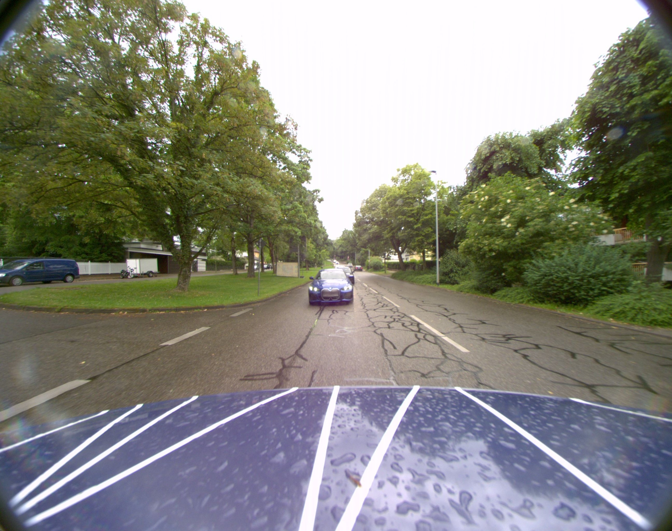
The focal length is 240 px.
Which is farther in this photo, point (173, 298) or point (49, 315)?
point (173, 298)

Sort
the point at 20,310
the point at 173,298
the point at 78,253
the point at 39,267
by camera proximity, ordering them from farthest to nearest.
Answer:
1. the point at 78,253
2. the point at 39,267
3. the point at 173,298
4. the point at 20,310

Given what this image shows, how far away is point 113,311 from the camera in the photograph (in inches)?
310

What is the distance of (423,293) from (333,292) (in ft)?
22.8

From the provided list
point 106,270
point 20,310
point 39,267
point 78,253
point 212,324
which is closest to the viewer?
point 212,324

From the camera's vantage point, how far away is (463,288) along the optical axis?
13474 mm

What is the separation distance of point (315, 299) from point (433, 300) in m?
5.59

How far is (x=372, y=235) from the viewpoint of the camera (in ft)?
90.2

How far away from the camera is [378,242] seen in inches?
1348

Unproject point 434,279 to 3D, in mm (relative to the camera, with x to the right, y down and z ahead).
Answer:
(7753, 907, 18835)

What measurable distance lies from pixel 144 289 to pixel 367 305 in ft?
42.6

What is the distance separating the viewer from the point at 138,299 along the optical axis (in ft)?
34.0

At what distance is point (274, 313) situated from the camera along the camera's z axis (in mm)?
8749

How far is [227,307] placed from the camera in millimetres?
9321

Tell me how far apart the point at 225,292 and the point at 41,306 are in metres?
6.89

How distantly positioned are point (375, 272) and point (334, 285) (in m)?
34.7

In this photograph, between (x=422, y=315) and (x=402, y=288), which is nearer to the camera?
(x=422, y=315)

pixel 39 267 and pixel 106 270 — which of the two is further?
pixel 106 270

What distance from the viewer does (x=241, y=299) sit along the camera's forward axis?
11.7 m

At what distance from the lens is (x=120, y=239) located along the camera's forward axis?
29.5 metres

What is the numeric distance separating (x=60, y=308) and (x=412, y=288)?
17051 millimetres

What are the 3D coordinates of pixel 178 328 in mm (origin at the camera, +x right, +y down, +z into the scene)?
(-4463, 1695, 6631)

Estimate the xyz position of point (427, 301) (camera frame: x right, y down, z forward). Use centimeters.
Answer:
(414, 151, 1081)
